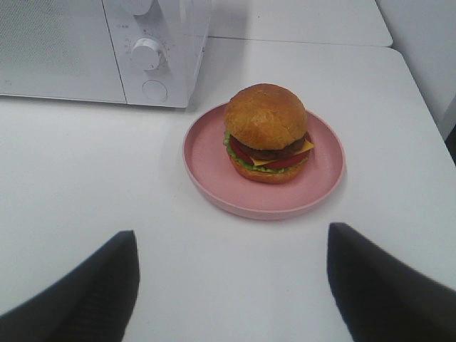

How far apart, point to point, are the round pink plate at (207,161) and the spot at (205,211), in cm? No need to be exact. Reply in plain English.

The round pink plate at (207,161) and the spot at (205,211) sit about 8 centimeters from each other.

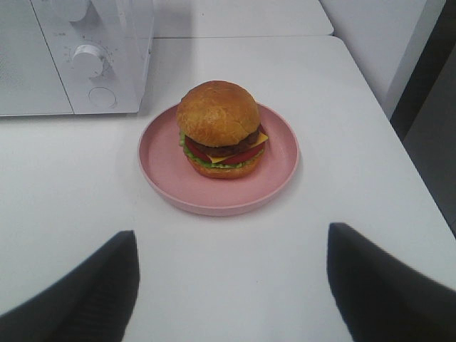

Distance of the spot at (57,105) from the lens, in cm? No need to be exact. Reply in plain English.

The picture puts the spot at (57,105) at a depth of 50 centimeters.

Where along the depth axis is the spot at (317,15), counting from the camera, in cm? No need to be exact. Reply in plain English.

Seen from the camera, the spot at (317,15) lies at a depth of 78 centimeters.

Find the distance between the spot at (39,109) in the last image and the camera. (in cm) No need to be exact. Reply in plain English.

The spot at (39,109) in the last image is at a depth of 50 centimeters.

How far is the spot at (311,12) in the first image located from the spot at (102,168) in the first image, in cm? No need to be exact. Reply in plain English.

The estimated distance from the spot at (102,168) in the first image to the spot at (311,12) in the first image is 58 centimeters.

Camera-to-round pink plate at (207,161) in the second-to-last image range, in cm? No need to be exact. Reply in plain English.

The round pink plate at (207,161) in the second-to-last image has a depth from the camera of 47 centimeters.

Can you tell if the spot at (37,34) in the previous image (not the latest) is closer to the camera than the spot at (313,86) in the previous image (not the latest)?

Yes

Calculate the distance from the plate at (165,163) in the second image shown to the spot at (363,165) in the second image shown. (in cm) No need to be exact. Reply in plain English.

The plate at (165,163) in the second image shown and the spot at (363,165) in the second image shown sit about 26 centimeters from each other.

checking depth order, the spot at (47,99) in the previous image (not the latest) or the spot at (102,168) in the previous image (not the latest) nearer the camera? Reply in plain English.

Comparing the spot at (47,99) in the previous image (not the latest) and the spot at (102,168) in the previous image (not the latest), the smaller distance from the camera belongs to the spot at (102,168) in the previous image (not the latest).

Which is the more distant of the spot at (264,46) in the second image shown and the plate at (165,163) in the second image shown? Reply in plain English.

Measured from the camera, the farther of the spot at (264,46) in the second image shown and the plate at (165,163) in the second image shown is the spot at (264,46) in the second image shown.

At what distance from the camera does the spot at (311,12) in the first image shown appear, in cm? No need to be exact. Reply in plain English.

The spot at (311,12) in the first image shown sits 79 centimeters from the camera.

